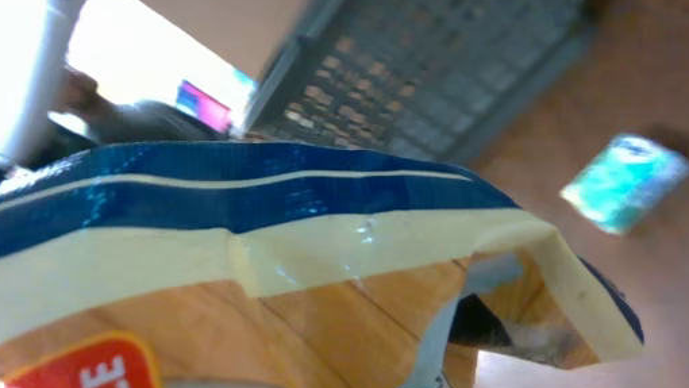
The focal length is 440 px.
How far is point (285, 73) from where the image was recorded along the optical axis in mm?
488

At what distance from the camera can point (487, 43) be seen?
1.627 ft

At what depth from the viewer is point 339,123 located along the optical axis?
54.4cm

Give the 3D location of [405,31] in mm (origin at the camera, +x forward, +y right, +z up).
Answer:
(479, 68, 179)

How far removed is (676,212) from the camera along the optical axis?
0.33 metres

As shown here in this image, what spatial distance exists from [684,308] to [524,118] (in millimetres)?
307

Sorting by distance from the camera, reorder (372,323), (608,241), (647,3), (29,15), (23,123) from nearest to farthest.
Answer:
(372,323) < (29,15) < (23,123) < (608,241) < (647,3)

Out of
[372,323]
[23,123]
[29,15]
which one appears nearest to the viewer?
[372,323]

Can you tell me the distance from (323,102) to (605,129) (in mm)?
303

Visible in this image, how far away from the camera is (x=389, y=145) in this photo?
1.881 feet

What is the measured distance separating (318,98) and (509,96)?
239mm

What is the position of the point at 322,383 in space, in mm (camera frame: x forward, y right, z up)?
(61, -3, -26)

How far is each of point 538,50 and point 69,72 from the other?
1.563ft

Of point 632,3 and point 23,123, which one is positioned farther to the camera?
point 632,3

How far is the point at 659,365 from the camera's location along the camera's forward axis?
0.954 feet

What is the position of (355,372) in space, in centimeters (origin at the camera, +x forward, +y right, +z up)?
(6.3, 0.2, -2.5)

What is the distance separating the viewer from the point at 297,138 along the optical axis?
55.2cm

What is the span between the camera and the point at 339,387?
6.2 cm

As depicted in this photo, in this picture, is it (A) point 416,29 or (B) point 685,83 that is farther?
(A) point 416,29

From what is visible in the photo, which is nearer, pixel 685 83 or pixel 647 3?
pixel 685 83

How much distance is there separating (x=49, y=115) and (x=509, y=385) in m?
0.44

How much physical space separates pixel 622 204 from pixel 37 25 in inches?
17.37

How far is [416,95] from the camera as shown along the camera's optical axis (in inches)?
20.85
